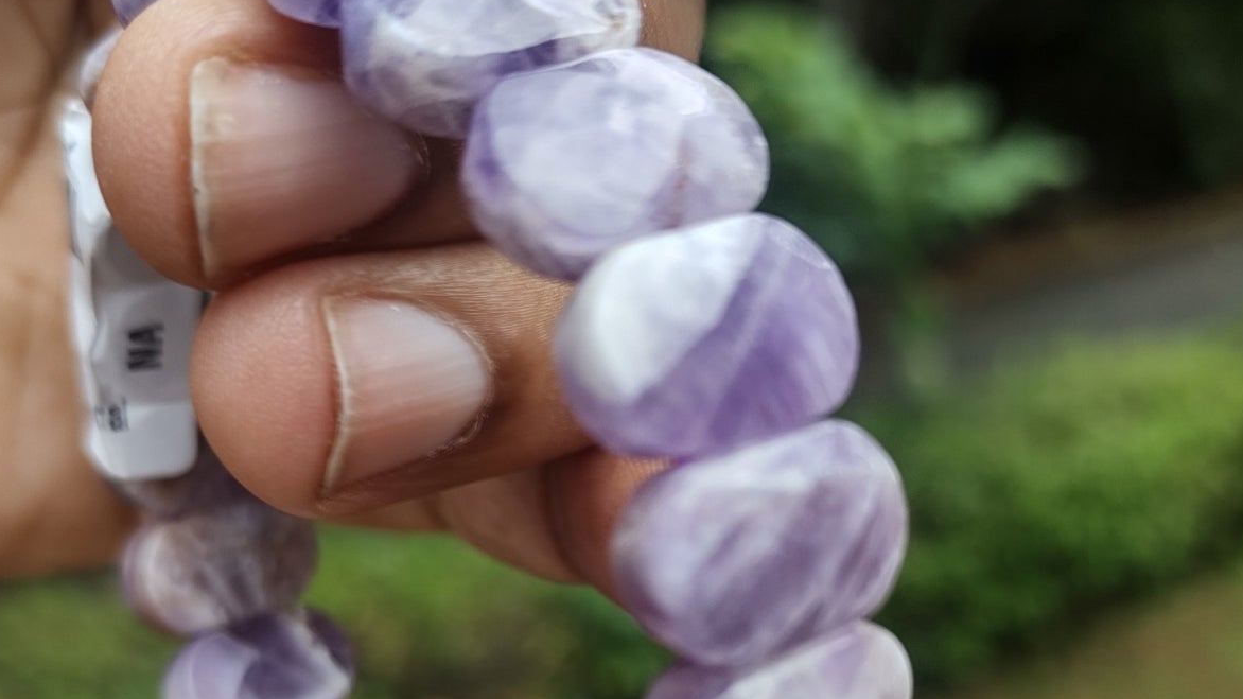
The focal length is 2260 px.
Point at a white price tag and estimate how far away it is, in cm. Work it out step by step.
Pixel: (125, 331)
Edges: (72, 104), (158, 474)
Size in pixels = sqrt((158 - 72)^2 + (474 - 104)^2) = 380 px
Physical size: about 2.9 cm
Distance = focal length * physical size / size in pixels = 2260 * 2.9 / 380 = 17.2 cm
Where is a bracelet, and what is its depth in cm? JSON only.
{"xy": [642, 382], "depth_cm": 12.0}
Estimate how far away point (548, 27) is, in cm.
12.8
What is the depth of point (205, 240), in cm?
14.0
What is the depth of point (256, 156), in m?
0.137
